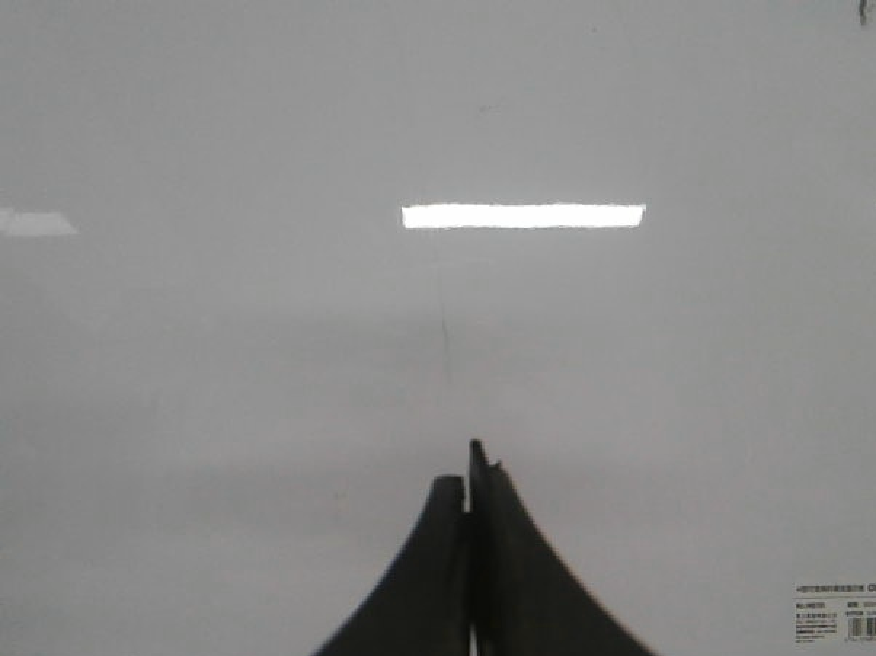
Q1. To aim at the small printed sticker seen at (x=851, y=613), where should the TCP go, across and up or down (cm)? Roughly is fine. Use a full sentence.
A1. To line the gripper up with the small printed sticker seen at (x=851, y=613), it should move 18 cm to the right and 17 cm down.

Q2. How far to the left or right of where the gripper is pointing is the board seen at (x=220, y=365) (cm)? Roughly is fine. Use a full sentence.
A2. Relative to the jaws, the side-to-side position of the board seen at (x=220, y=365) is 11 cm to the left.

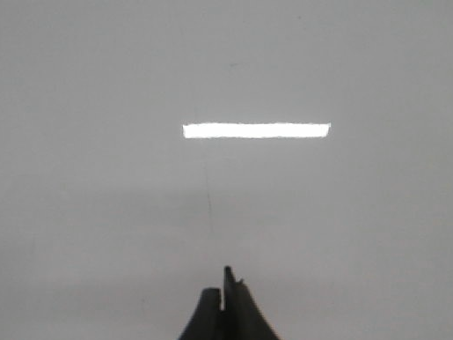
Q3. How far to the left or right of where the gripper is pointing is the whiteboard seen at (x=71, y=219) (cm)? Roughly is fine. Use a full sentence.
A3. Relative to the jaws, the side-to-side position of the whiteboard seen at (x=71, y=219) is 11 cm to the left.

